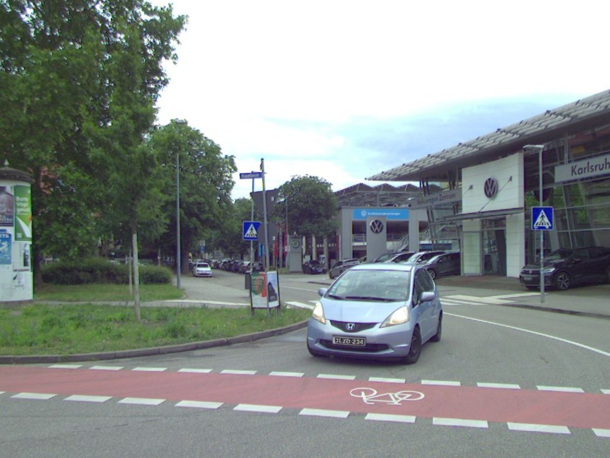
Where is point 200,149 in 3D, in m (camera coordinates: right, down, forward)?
(-11.96, -8.62, 65.34)

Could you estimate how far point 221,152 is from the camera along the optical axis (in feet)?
215

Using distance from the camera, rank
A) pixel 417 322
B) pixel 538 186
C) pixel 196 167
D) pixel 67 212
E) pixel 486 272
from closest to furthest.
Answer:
1. pixel 417 322
2. pixel 67 212
3. pixel 538 186
4. pixel 486 272
5. pixel 196 167

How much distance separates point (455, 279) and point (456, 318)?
1771 centimetres

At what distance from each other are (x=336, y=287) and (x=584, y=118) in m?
20.1

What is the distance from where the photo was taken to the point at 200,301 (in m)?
20.5

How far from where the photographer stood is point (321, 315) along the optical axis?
30.9 feet

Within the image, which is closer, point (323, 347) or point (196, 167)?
point (323, 347)

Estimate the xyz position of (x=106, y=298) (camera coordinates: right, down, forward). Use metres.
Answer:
(-7.61, 2.57, 21.60)

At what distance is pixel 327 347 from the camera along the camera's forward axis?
884 cm

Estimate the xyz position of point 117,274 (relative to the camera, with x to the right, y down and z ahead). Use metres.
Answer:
(-11.17, 2.64, 33.58)

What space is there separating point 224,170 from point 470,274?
37.9 m

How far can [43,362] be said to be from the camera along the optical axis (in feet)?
29.0

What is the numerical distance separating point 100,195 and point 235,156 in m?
56.7

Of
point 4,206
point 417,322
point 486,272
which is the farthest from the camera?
point 486,272

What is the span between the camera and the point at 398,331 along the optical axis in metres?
8.59

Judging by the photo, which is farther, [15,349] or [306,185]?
[306,185]

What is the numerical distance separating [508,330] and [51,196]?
73.6 feet

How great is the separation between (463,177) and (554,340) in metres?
24.7

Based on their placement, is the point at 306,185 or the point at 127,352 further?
the point at 306,185

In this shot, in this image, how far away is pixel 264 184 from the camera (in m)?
14.4

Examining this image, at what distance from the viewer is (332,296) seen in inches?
373

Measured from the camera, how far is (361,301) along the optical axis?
29.6 feet
